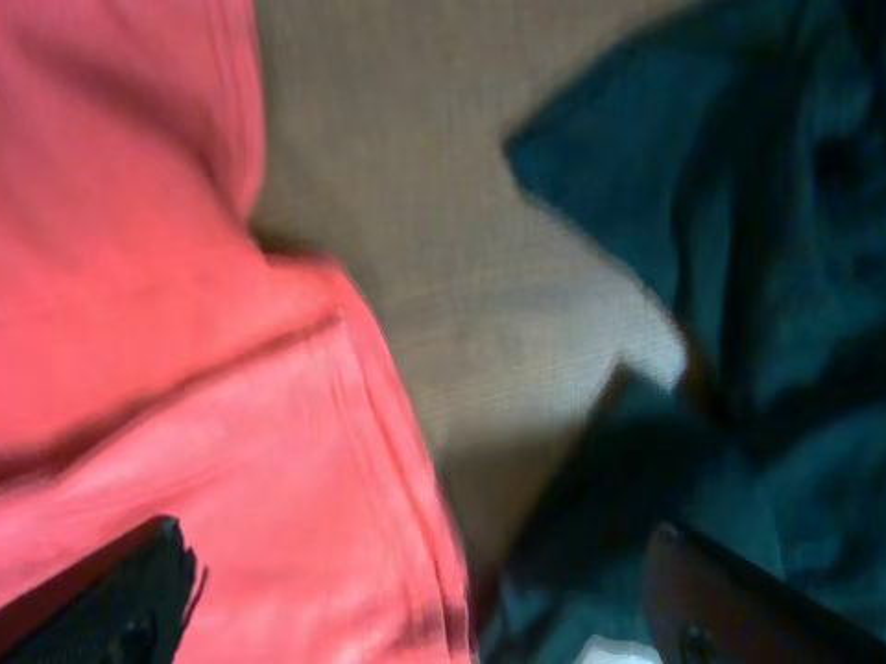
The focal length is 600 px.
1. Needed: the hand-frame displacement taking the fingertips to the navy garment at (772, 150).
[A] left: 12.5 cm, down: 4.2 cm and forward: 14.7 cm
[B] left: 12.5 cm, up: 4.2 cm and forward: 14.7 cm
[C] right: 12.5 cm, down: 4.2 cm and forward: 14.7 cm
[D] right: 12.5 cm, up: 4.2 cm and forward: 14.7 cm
D
